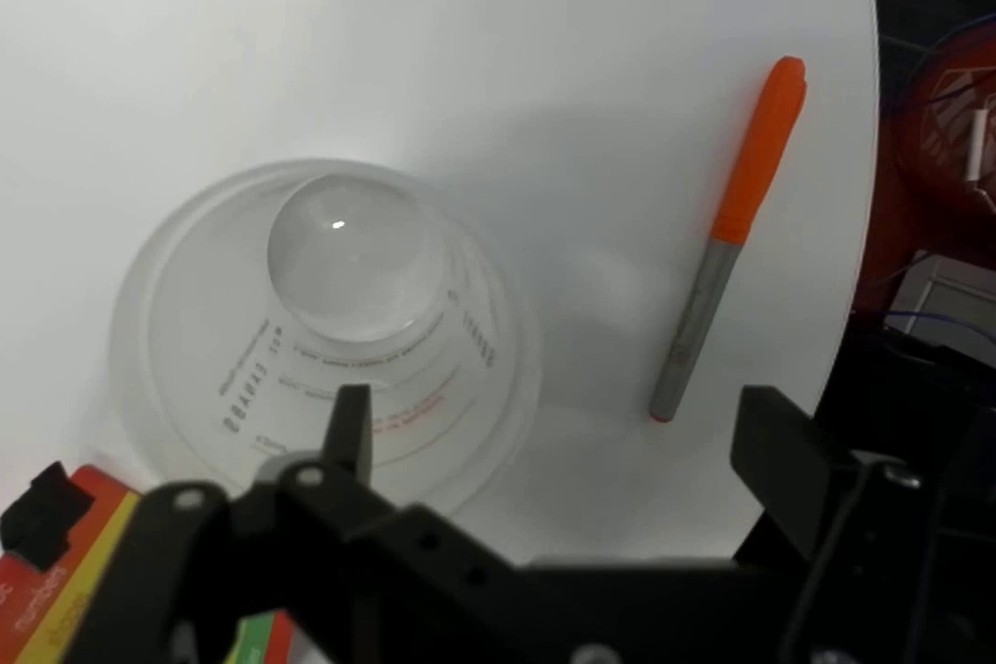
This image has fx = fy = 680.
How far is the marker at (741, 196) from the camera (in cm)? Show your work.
True size ~ 14.1 cm
Edges: (654, 417), (797, 58)
Apparent size = sqrt((797 - 654)**2 + (417 - 58)**2) = 386 px
Depth = focal length * true size / apparent size = 680 * 14.1 / 386 = 24.8 cm
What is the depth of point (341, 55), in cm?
23.1
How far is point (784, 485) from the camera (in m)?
0.139
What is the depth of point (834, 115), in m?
0.245
